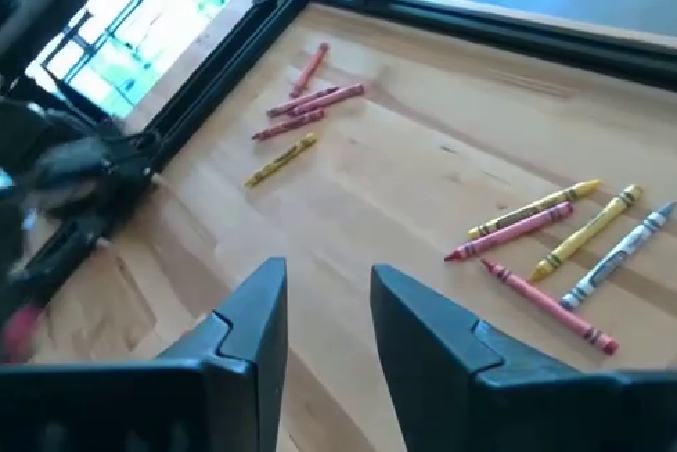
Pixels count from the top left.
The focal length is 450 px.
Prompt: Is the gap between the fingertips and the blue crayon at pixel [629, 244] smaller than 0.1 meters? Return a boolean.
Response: False

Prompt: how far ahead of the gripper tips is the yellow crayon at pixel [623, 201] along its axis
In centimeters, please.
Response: Looks like 17.4 centimeters.

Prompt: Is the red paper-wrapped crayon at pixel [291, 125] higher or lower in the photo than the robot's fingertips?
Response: In the photo, the red paper-wrapped crayon at pixel [291, 125] appears higher than the robot's fingertips.

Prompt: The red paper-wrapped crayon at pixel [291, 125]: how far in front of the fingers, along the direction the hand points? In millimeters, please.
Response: Roughly 400 millimeters.

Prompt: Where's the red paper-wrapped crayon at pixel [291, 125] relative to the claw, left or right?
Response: Left, that's it.

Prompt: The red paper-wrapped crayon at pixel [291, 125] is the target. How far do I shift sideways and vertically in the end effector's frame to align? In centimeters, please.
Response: To center the red paper-wrapped crayon at pixel [291, 125] on the tool axis, the gripper moves 1.8 centimeters to the left and 3.9 centimeters down.

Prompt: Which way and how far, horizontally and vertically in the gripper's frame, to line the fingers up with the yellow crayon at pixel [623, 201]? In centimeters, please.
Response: In the tool frame, pointing the fingers straight at the yellow crayon at pixel [623, 201] calls for a shift of 20.0 centimeters to the right and 4.4 centimeters down.

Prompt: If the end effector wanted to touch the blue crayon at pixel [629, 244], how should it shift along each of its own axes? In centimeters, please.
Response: In the tool frame, the offset from the fingertips to the blue crayon at pixel [629, 244] is 19.3 centimeters to the right, 6.4 centimeters down and 15.2 centimeters forward.

